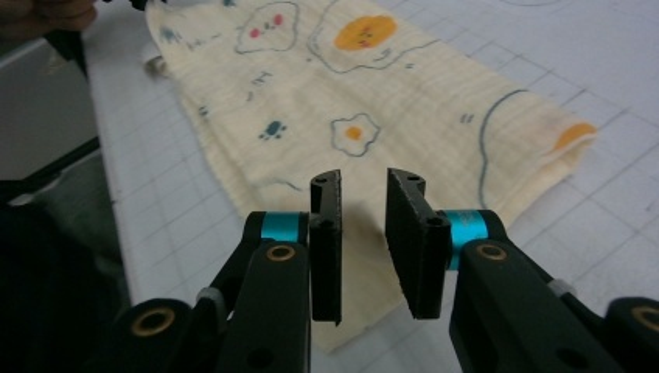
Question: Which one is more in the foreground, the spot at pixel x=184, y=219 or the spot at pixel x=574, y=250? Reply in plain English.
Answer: The nearer one is the spot at pixel x=574, y=250.

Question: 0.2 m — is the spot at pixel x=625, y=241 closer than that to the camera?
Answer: yes

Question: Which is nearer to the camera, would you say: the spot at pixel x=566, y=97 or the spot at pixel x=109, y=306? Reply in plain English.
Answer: The closer one is the spot at pixel x=566, y=97.

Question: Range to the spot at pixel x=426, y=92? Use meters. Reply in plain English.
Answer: Estimated at 0.183 m.

